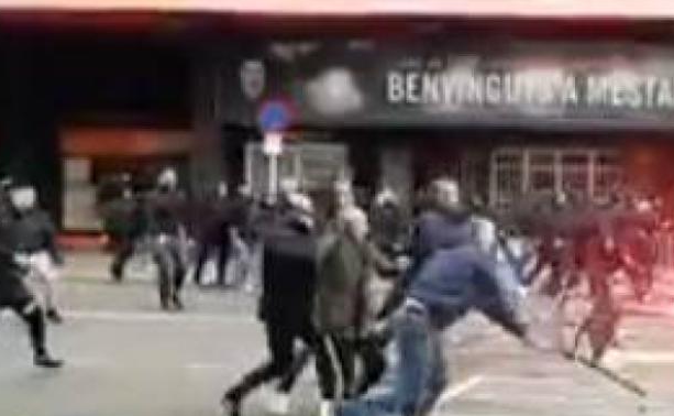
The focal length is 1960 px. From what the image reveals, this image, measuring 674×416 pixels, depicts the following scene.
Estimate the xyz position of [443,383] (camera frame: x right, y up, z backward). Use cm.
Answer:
(76, -126, -1404)

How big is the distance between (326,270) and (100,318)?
966 cm

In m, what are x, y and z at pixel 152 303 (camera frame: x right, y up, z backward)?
(-2.36, -1.22, -25.32)

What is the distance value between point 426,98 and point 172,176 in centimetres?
543

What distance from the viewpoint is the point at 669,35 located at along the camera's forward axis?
33.5 metres

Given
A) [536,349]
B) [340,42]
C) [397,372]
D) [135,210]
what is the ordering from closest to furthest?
[397,372], [536,349], [135,210], [340,42]

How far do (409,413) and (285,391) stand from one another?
183cm

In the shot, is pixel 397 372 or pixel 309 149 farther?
pixel 309 149

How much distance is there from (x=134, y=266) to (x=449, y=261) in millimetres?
18927

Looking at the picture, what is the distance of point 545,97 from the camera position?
33850 millimetres

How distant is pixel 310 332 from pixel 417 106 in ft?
66.8

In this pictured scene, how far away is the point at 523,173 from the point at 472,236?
72.7ft

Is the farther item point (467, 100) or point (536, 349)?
point (467, 100)

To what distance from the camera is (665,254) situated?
3100 cm

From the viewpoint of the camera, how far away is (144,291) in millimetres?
27227

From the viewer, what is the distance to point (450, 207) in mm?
12955

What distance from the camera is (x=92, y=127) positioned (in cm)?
3663

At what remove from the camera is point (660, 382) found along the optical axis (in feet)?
58.7

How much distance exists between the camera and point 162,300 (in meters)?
24.6

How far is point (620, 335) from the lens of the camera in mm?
21821

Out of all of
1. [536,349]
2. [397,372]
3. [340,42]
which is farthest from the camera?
[340,42]

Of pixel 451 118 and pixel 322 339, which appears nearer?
pixel 322 339

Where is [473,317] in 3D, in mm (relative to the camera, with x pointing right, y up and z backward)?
(1622, -1303, -23288)
